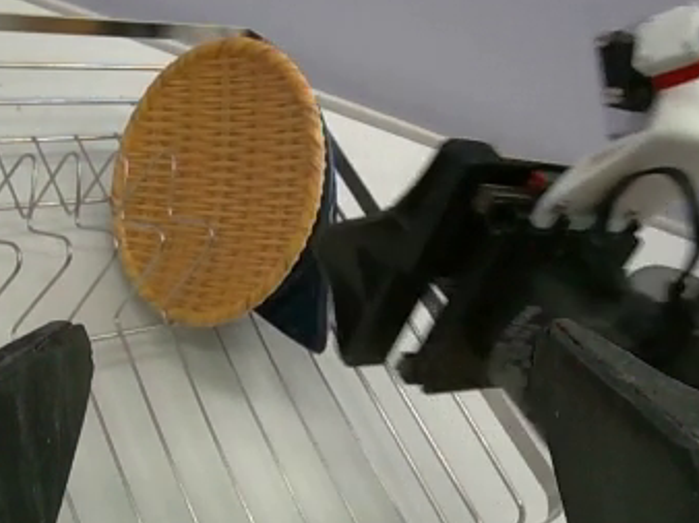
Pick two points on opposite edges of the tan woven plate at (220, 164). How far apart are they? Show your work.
Real span ~ 17.2 cm
Edge pixels: (192, 323), (244, 38)
Apparent span = sqrt((244 - 192)**2 + (323 - 38)**2) = 290 px
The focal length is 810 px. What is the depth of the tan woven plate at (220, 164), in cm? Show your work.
Depth = focal length * real span / apparent span = 810 * 17.2 / 290 = 48.0 cm
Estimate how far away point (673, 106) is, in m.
0.25
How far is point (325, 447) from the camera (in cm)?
51.5
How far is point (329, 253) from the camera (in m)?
0.35
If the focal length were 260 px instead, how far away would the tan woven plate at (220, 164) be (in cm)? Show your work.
Depth = focal length * real span / apparent span = 260 * 17.2 / 290 = 15.4 cm
